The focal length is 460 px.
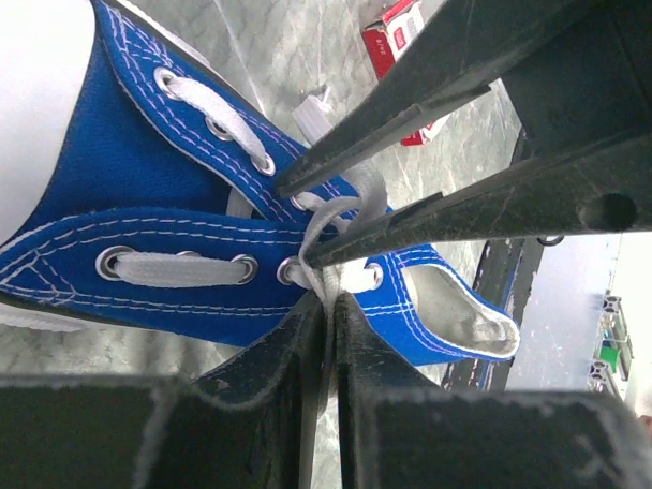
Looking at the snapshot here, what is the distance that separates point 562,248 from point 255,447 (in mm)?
568

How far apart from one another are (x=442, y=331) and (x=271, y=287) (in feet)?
0.346

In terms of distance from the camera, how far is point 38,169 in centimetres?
9.8

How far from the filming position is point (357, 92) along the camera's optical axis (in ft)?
0.783

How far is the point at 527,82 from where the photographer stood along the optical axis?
0.374ft

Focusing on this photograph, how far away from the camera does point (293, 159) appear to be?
0.151 meters

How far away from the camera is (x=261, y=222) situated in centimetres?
13.2

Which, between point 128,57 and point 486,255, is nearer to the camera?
point 128,57

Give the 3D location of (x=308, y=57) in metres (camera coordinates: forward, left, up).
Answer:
(0.211, 0.008, 0.085)

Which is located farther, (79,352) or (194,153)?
(79,352)

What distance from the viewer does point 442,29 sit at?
9.1 centimetres

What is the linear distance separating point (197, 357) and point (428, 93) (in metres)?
0.134

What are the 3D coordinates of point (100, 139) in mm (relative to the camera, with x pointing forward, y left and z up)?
(107, 51, 24)

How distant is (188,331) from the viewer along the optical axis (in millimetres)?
135

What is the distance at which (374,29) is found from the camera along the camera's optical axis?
0.232 metres

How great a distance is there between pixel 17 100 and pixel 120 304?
0.166 feet

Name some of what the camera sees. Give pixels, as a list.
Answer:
- flat white lace (329, 216)

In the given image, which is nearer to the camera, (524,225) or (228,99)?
(524,225)
